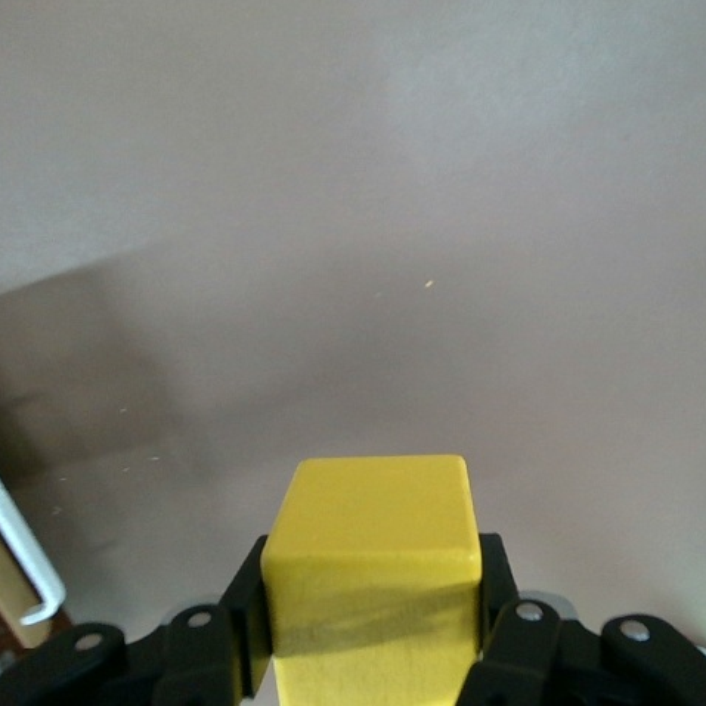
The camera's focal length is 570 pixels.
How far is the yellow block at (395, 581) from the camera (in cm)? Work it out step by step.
Actual span ~ 4.7 cm
Edge pixels: (266, 581), (479, 581)
Span in pixels = 479 - 266 = 213 px
Distance = focal length * actual span / span in pixels = 570 * 4.7 / 213 = 12.6 cm
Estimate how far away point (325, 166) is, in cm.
46.8
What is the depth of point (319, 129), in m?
0.460
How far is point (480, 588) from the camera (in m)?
0.131
